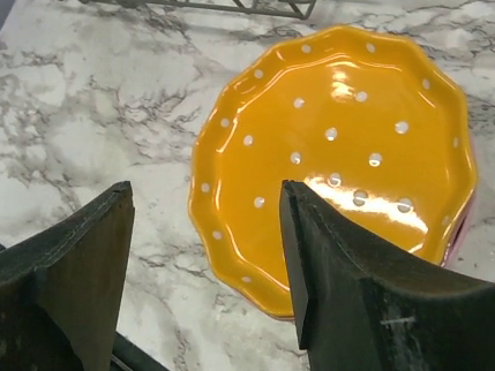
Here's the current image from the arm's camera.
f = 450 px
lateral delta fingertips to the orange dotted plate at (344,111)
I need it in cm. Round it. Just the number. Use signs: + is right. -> +9
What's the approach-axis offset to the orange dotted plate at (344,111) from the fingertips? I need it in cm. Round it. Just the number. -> 13
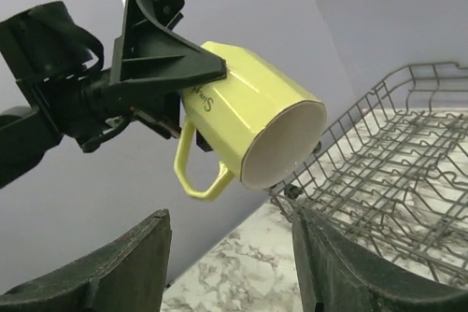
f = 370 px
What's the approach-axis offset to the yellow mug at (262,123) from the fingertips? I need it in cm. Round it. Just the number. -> 9
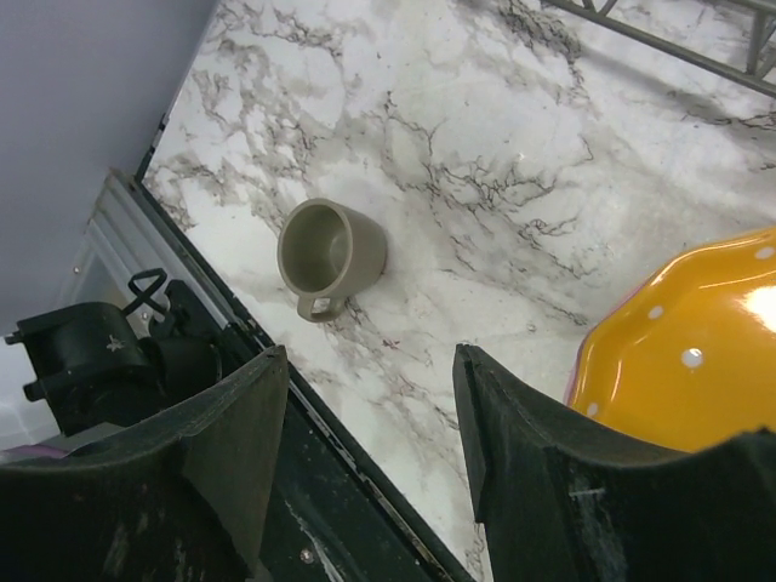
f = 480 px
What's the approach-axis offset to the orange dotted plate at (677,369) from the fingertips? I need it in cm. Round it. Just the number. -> 3
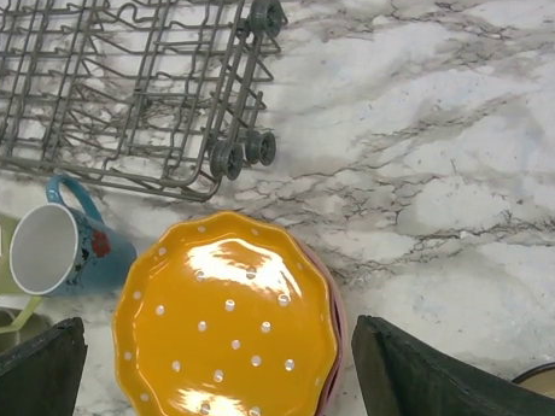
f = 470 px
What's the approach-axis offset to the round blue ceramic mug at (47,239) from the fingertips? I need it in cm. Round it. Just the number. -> 22
